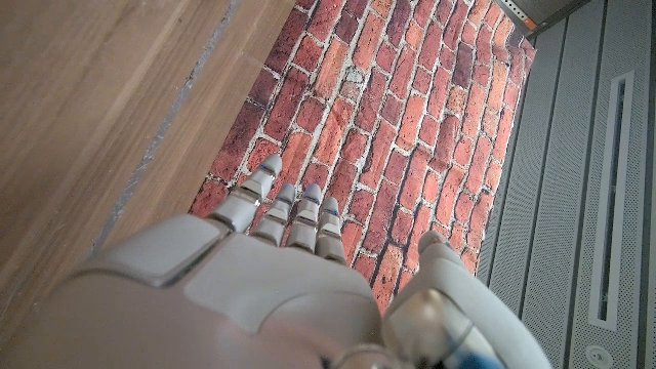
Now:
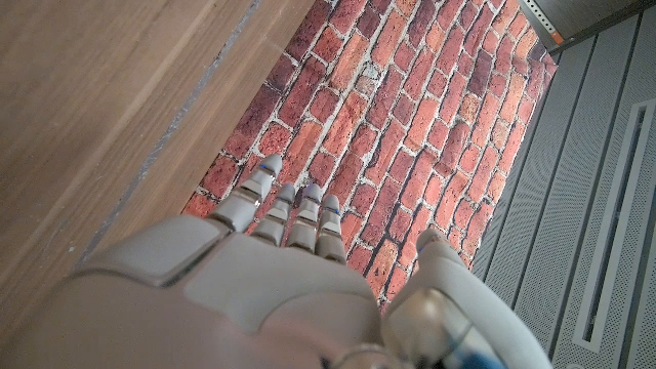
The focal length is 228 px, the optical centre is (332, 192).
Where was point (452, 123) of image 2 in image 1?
[441, 118]
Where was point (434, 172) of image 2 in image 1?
[429, 169]
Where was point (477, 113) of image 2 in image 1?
[464, 104]
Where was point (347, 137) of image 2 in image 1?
[338, 145]
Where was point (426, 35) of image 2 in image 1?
[405, 34]
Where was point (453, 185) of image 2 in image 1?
[450, 179]
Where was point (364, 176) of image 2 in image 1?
[359, 182]
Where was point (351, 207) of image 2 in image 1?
[349, 216]
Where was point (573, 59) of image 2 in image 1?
[548, 43]
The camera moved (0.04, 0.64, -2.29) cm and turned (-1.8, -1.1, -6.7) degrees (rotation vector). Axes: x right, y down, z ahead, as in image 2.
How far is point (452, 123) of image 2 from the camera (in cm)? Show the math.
Same point in image 1: (441, 118)
Lens distortion: small
With the camera's turn undone = (441, 118) rotated by (1.8, 1.1, 6.7) degrees = (456, 123)
Parallax in x = 456 - 452 = 4 px, too small to triangulate
Depth by eye ≈ 74.5 cm
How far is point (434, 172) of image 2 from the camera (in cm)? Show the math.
Same point in image 1: (429, 169)
Lens distortion: small
With the camera's turn undone = (429, 169) rotated by (1.8, 1.1, 6.7) degrees = (437, 173)
Parallax in x = 437 - 434 = 3 px, too small to triangulate
Depth by eye ≈ 72.0 cm
